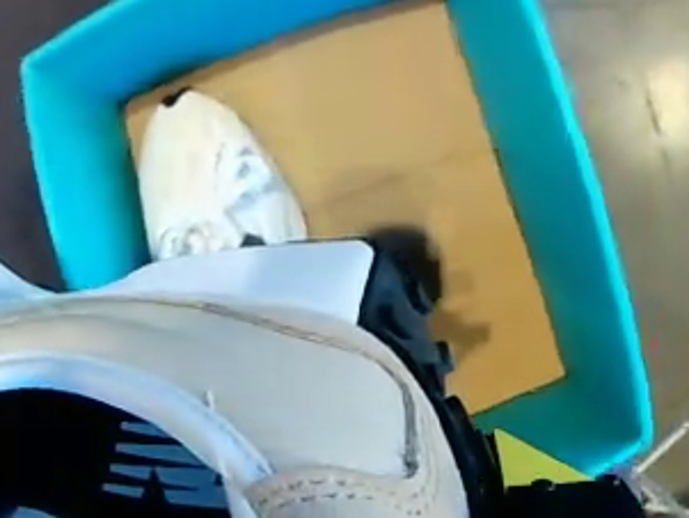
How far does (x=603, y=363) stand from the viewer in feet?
0.95

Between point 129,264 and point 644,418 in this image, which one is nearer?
point 644,418

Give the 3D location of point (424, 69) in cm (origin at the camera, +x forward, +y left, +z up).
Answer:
(35.9, -5.9, 15.0)

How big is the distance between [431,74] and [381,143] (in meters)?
0.07

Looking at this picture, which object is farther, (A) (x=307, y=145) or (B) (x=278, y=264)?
(A) (x=307, y=145)

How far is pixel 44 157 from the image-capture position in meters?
0.24

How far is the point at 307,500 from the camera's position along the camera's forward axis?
0.202 feet

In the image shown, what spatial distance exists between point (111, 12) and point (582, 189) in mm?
292

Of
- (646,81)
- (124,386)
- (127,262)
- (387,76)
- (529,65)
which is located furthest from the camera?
(646,81)

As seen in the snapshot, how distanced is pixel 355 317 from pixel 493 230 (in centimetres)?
29.1

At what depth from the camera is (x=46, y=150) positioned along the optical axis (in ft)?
0.81

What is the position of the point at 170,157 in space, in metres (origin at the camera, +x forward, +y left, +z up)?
(0.308, 0.120, 0.067)

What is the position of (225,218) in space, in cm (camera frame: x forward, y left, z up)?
(29.3, 7.4, 2.4)

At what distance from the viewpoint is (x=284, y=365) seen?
81 millimetres

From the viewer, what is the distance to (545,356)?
0.38 m

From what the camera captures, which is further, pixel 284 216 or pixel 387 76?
pixel 387 76

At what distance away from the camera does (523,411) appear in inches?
14.19

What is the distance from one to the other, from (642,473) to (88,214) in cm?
162.7

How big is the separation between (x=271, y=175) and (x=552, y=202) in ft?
0.61

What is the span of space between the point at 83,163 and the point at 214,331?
0.889 ft

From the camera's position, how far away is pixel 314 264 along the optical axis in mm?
121

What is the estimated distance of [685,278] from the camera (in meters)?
1.17

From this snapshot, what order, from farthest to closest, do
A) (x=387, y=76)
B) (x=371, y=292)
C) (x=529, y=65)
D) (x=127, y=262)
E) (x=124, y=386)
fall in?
(x=387, y=76), (x=127, y=262), (x=529, y=65), (x=371, y=292), (x=124, y=386)
